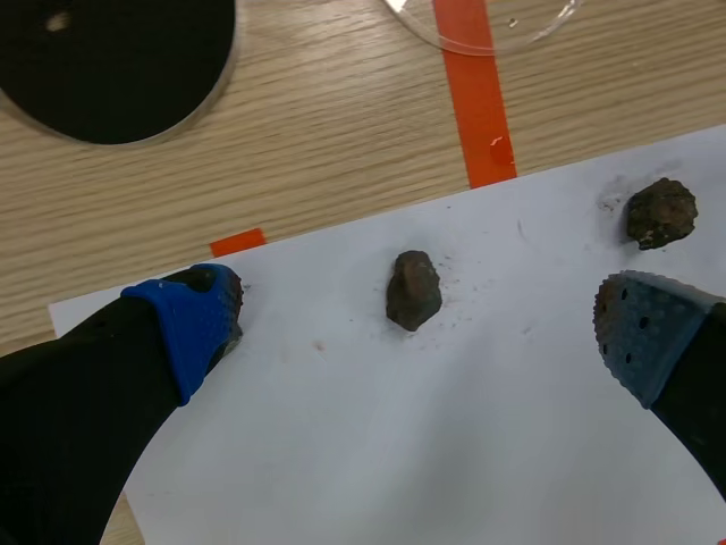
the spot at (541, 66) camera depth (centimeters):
17.6
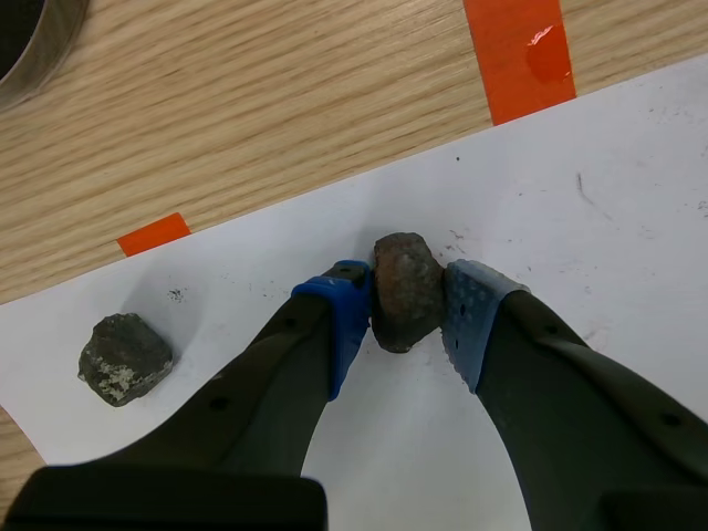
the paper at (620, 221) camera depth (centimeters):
11.4
